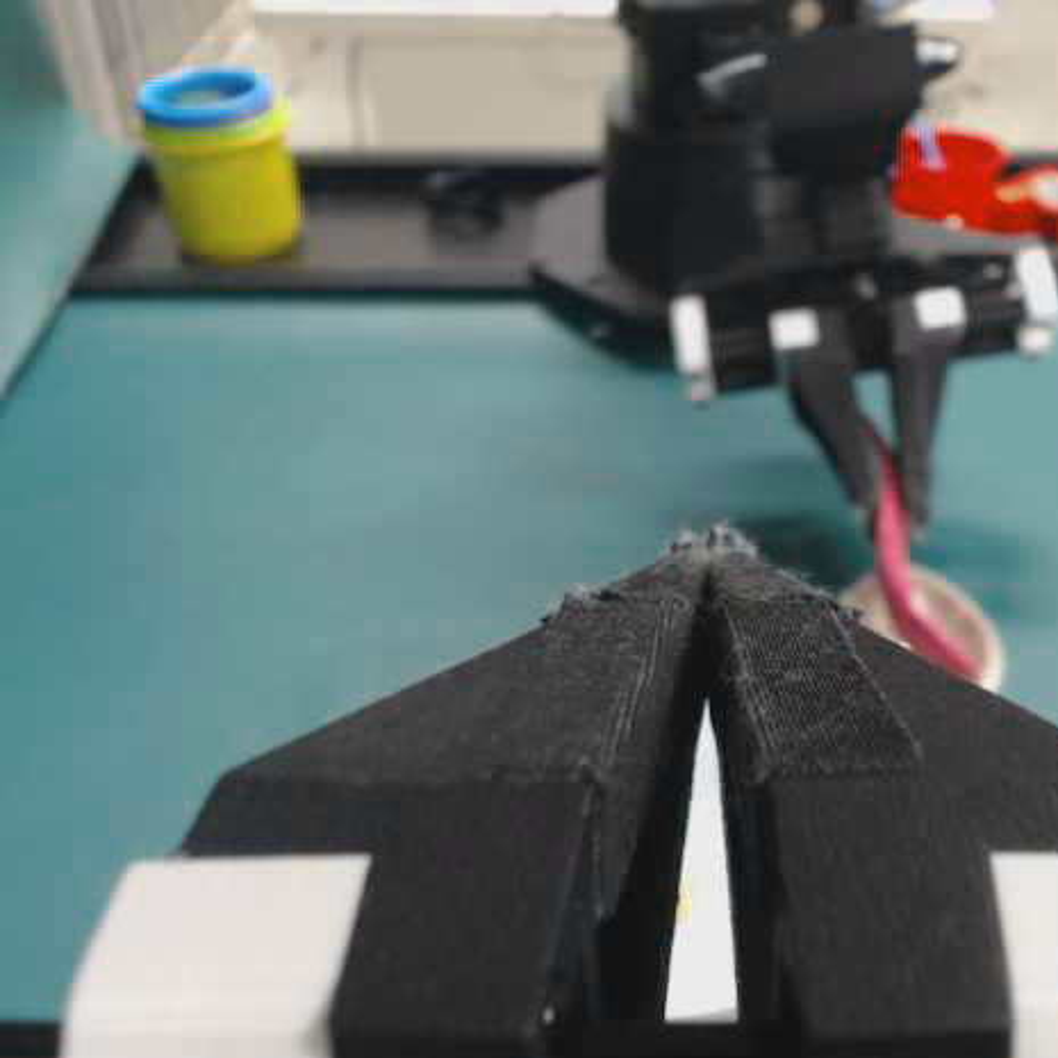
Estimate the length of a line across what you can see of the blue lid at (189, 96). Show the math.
True size: about 6.5 cm
Endpoints: (139, 96), (271, 96)
Apparent size = 271 - 139 = 132 px
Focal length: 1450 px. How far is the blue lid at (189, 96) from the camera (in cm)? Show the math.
Distance from the camera = focal length * true size / apparent size = 1450 * 6.5 / 132 = 71.4 cm
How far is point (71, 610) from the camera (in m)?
0.540
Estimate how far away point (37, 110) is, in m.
0.725
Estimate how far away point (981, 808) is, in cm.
6.3
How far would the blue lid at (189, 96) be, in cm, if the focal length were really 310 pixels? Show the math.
Distance from the camera = focal length * true size / apparent size = 310 * 6.5 / 132 = 15.3 cm
